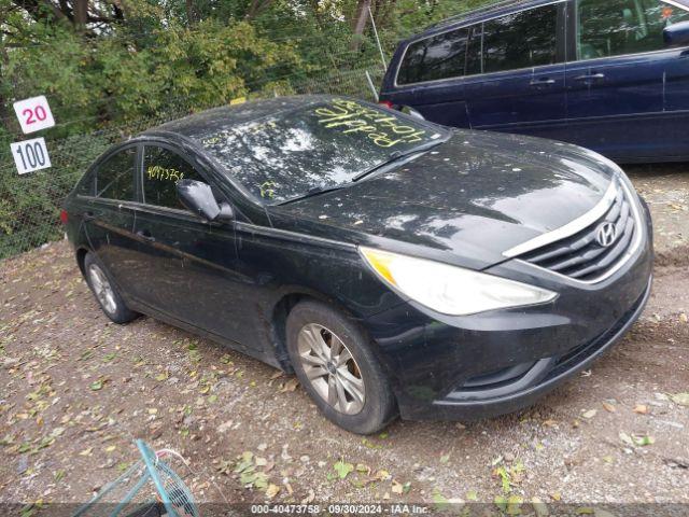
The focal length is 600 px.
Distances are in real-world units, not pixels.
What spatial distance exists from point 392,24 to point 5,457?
12.0m

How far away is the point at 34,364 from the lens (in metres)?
5.02

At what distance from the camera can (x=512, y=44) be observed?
227 inches

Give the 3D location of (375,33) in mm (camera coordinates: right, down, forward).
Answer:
(629, -4602, 12352)

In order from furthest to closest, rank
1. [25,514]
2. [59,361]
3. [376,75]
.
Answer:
[376,75], [59,361], [25,514]

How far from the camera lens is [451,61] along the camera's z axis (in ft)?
20.4

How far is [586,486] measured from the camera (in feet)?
8.28

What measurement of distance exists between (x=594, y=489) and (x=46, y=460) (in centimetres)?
307

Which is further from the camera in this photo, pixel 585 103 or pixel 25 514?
pixel 585 103

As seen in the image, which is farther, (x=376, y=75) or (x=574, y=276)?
(x=376, y=75)

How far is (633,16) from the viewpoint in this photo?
5.05 m

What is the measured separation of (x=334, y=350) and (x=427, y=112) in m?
4.14

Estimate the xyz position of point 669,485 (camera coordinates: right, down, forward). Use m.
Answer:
(1.32, 0.92, 2.45)

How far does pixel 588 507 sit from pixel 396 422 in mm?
1025

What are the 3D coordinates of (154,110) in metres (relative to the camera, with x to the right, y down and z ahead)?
(-3.02, -2.35, 9.57)

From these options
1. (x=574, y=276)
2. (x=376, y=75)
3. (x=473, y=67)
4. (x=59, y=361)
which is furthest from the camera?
(x=376, y=75)

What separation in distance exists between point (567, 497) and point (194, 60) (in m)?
9.34

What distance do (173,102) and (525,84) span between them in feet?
20.1

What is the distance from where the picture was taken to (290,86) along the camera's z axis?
11055mm

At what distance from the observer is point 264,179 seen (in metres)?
3.42

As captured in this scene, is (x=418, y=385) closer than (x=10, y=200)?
Yes

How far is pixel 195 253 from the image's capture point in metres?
3.61

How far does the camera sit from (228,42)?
1017 centimetres
